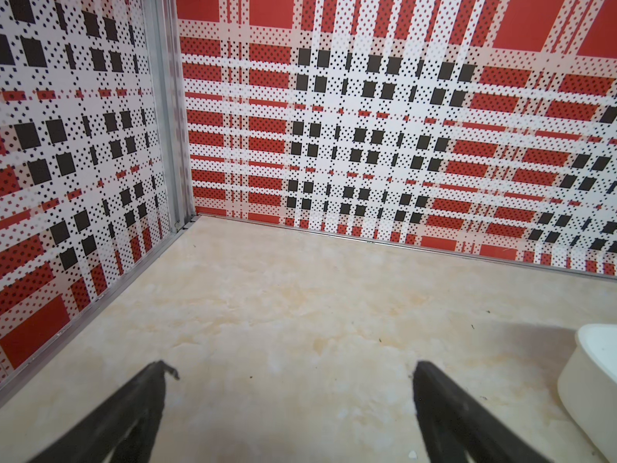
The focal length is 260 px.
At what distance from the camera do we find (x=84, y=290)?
1.033 feet

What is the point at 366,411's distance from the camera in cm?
22.5

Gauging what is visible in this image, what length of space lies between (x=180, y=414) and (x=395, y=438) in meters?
0.170

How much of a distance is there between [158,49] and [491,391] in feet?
1.880

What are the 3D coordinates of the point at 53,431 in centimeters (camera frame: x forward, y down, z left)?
(17.5, 13.6, 18.6)

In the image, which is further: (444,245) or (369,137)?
(444,245)

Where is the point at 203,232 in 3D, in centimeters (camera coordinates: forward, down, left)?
(43.1, 0.1, 18.0)

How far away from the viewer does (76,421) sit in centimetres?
18.3

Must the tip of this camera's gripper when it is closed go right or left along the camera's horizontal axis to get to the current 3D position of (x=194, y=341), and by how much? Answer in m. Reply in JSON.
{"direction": "left", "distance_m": 0.107}

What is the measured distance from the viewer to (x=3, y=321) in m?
0.229

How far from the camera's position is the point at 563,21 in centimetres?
37.0

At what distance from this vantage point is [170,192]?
0.465 metres

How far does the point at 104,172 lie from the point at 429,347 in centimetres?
44.3

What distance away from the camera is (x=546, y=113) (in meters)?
0.423

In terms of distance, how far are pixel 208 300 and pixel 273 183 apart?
0.834 feet

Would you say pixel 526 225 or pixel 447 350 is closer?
pixel 447 350

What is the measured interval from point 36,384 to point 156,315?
3.94 inches

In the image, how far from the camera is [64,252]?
0.919ft

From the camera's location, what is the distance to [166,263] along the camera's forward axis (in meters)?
0.351

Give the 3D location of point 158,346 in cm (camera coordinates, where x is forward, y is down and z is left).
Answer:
(24.4, 10.5, 14.8)

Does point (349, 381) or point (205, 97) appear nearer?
point (349, 381)

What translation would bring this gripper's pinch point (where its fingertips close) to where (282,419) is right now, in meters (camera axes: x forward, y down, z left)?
(0.114, 0.091, 0.014)

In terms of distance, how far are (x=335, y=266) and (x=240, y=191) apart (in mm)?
235

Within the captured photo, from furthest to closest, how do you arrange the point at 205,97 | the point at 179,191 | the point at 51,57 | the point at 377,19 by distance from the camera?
1. the point at 179,191
2. the point at 205,97
3. the point at 377,19
4. the point at 51,57

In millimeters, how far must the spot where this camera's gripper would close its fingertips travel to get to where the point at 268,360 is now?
172

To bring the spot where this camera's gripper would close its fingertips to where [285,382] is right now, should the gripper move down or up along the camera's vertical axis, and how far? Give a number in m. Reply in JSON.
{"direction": "down", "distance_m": 0.077}

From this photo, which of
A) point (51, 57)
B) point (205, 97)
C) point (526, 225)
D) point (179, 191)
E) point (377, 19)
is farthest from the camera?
point (526, 225)
